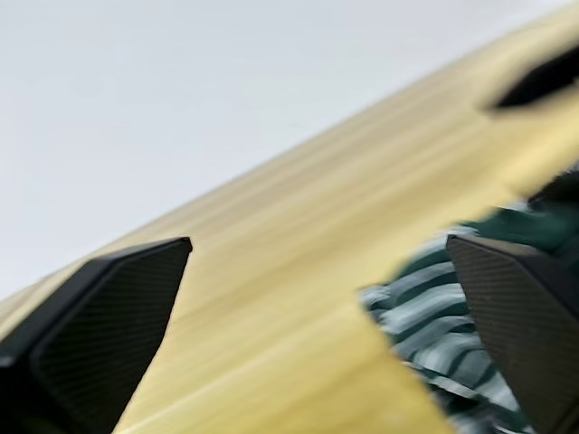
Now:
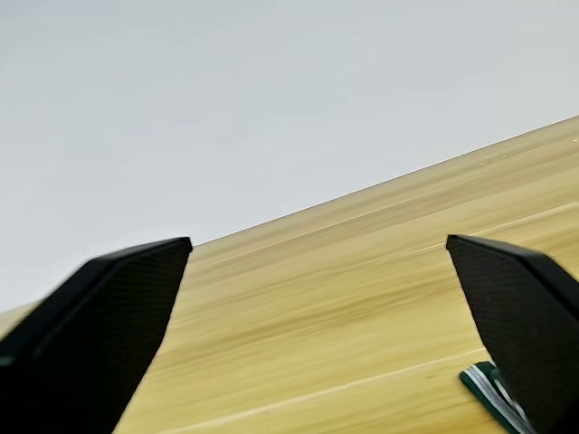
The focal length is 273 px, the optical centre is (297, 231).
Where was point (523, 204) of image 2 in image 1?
[411, 162]
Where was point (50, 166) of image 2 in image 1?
out of view
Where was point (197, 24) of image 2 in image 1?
out of view
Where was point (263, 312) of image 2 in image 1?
hidden
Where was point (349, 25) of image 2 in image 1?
out of view
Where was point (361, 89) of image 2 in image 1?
[255, 52]
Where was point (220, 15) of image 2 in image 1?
out of view
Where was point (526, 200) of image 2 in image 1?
[415, 157]
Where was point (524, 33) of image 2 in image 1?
out of view
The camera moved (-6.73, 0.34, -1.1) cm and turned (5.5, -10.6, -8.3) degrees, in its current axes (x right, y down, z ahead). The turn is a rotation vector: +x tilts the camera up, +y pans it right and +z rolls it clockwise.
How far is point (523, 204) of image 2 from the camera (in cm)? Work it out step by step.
Same point in image 1: (411, 162)
Lens distortion: small
With the camera's turn undone = (411, 162) rotated by (-5.5, 10.6, 8.3) degrees = (481, 206)
Disparity in x = 481 − 523 = -42 px
Pixels from centre = 481 − 297 = 184 px
Depth = (focal length × move right − pixels from centre × move ahead) / disparity = (273 × (-6.73) − 184 × (-1.1)) / (-42) = (-1837.29 − (-202.4)) / (-42) = -1634.89 / (-42) = 38.9 cm
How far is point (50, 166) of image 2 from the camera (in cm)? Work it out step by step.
Same point in image 1: out of view, so can't triangulate
Depth by eye ≈ 59.1 cm
